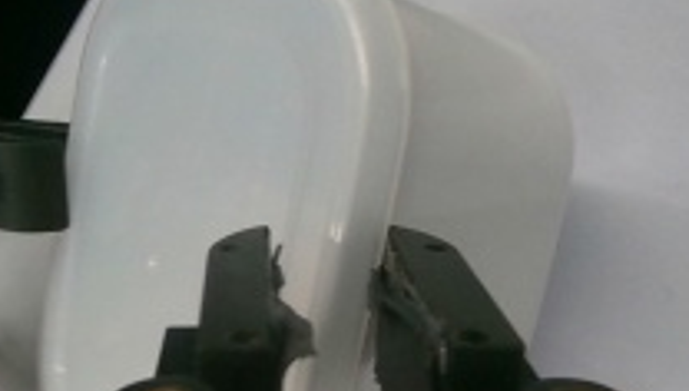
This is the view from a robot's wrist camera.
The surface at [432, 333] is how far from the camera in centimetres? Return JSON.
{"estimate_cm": 7.7}
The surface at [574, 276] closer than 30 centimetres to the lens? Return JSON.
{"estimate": true}
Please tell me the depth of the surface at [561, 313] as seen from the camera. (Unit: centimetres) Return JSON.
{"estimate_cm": 17.2}
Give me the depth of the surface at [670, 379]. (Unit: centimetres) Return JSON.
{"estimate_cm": 15.1}
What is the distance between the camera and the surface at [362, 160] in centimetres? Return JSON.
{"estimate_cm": 10.1}
